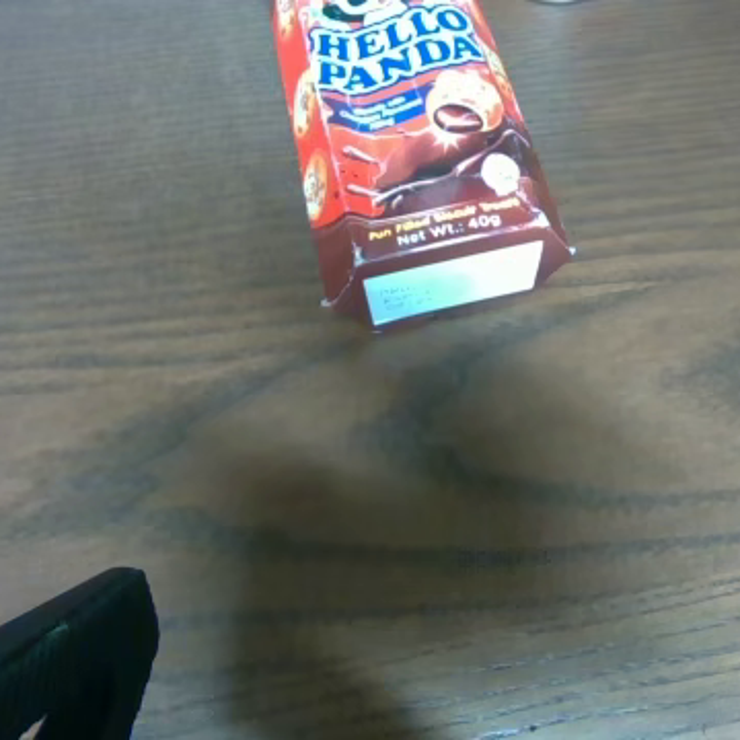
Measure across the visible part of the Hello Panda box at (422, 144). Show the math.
Actual size ~ 7.2 cm
Edges: (300, 170), (523, 124)
Apparent size = sqrt((523 - 300)**2 + (170 - 124)**2) = 228 px
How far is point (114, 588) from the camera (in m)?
0.087
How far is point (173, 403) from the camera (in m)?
0.213
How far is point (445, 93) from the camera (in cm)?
20.6
